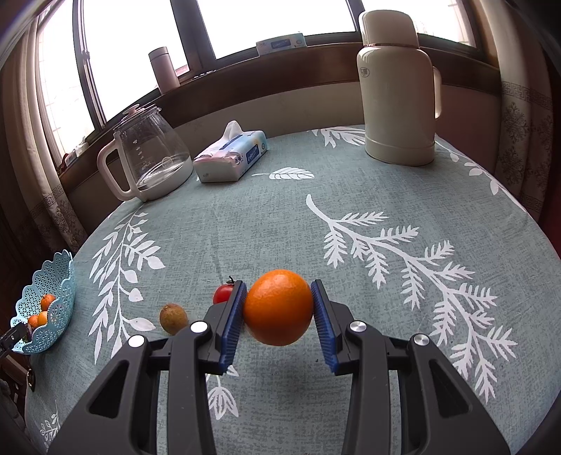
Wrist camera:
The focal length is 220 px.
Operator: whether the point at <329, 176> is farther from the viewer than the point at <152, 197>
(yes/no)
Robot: no
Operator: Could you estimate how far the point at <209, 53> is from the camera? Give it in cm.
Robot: 50.4 centimetres
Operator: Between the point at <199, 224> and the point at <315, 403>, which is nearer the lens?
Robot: the point at <315, 403>
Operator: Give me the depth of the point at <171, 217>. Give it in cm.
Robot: 30.5 centimetres
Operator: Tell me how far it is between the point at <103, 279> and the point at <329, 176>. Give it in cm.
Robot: 36.1 centimetres
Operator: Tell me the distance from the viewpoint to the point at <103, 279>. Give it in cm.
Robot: 23.7 centimetres
